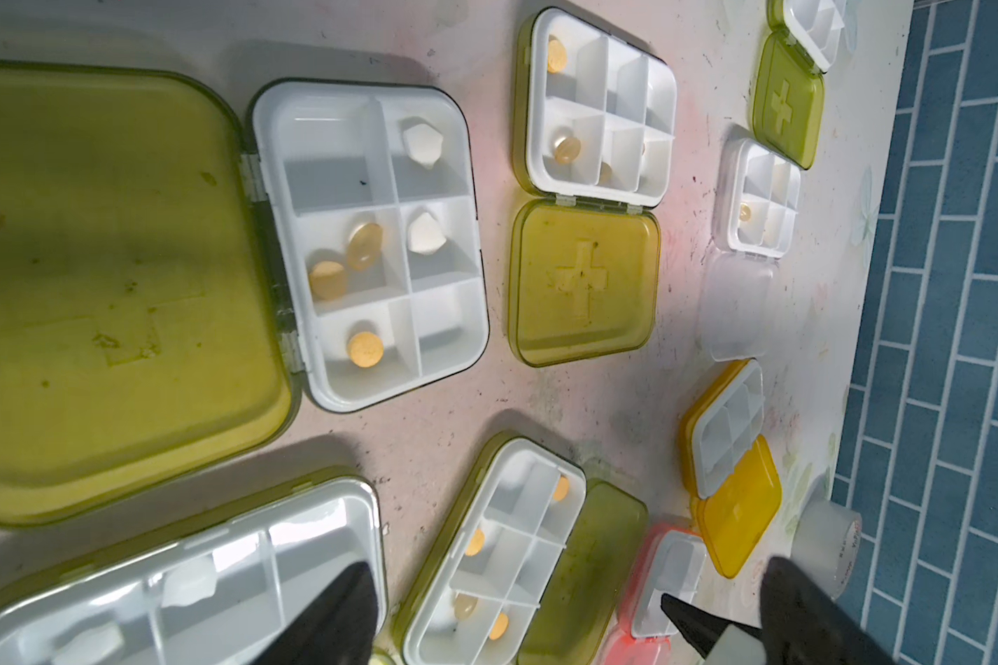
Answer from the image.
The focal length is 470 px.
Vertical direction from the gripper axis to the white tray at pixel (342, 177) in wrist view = up
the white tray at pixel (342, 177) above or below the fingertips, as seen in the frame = above
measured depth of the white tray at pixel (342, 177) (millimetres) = 141
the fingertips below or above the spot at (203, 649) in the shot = above
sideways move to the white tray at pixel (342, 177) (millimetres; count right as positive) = -68
